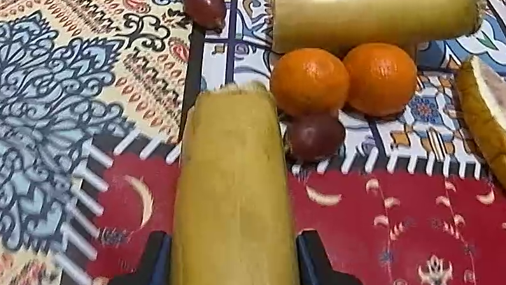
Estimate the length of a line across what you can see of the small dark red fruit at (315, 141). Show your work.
True size ≈ 1.8 cm
Endpoints: (311, 115), (318, 160)
Size in pixels = √((318 − 311)² + (160 − 115)²) = 46 px
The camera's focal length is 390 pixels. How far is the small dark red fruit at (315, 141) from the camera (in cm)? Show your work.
Distance = focal length × true size ÷ size in pixels = 390 × 1.8 ÷ 46 = 15.3 cm
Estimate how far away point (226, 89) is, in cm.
14.2
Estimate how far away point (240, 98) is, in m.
0.136
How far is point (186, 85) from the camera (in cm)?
17.0
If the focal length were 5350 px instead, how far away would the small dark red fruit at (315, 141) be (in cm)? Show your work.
Distance = focal length × true size ÷ size in pixels = 5350 × 1.8 ÷ 46 = 209.3 cm
